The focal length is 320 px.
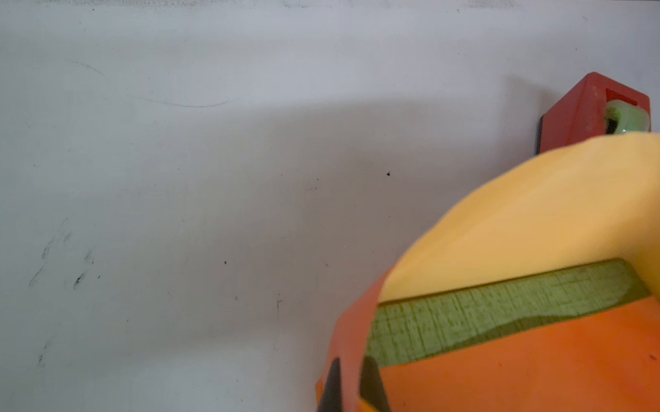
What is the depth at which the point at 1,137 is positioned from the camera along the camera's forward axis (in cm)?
25.5

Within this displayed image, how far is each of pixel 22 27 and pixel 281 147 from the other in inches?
9.65

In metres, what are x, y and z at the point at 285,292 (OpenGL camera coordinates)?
(-0.030, -0.057, -0.232)

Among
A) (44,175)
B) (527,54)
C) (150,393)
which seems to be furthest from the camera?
(527,54)

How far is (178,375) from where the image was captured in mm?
208

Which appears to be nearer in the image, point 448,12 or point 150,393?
point 150,393

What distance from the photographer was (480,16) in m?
0.378

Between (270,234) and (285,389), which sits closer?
(285,389)

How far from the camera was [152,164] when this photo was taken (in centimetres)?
25.9

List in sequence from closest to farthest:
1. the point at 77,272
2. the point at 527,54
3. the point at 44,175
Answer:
the point at 77,272 < the point at 44,175 < the point at 527,54

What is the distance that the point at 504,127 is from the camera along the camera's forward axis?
0.314m

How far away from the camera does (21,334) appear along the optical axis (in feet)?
0.686

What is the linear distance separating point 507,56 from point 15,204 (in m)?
0.467

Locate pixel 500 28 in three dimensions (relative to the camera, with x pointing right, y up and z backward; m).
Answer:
(0.212, 0.205, -0.375)

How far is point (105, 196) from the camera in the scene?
24.6cm

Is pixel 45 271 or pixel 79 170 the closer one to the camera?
pixel 45 271

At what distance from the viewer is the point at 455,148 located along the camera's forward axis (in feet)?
0.972

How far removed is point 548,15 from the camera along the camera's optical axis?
398mm

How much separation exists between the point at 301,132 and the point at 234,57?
0.100 metres

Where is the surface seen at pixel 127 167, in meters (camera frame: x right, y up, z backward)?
(-0.152, 0.028, -0.256)

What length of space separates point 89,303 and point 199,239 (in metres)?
0.071

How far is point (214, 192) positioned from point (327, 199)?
0.087 metres

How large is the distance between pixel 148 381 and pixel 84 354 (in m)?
0.041
